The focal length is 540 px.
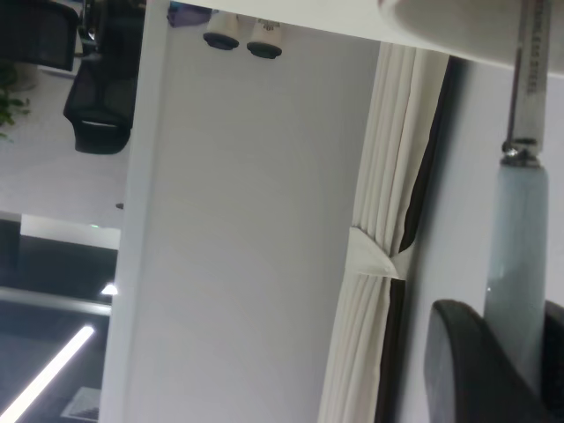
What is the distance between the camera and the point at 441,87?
101.2 centimetres

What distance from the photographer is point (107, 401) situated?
121.9 cm

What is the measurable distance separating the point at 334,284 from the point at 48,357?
2553mm

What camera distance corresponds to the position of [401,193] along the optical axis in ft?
3.396

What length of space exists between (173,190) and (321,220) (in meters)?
0.340

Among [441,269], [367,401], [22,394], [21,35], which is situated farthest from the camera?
[22,394]

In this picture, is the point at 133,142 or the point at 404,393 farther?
the point at 133,142

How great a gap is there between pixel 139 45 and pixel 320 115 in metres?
1.385

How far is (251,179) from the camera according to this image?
1216 mm

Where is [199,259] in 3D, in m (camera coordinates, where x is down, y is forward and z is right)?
(0.094, 1.216, -0.198)

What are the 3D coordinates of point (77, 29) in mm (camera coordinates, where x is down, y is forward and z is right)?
(-707, 2044, -785)

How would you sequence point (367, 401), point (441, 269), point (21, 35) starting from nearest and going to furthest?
point (441, 269) → point (367, 401) → point (21, 35)

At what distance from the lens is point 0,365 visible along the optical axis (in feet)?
10.327

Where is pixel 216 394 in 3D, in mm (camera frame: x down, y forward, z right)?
(398, 1223, -160)

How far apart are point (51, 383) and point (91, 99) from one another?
1405 millimetres

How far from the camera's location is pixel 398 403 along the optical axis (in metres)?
1.072

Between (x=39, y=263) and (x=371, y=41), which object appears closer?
(x=371, y=41)

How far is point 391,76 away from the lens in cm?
106.7

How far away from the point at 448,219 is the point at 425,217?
4.82 inches

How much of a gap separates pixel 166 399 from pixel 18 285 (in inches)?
110.05

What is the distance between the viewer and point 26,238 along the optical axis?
358.3 cm

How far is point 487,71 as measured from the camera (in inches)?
34.90
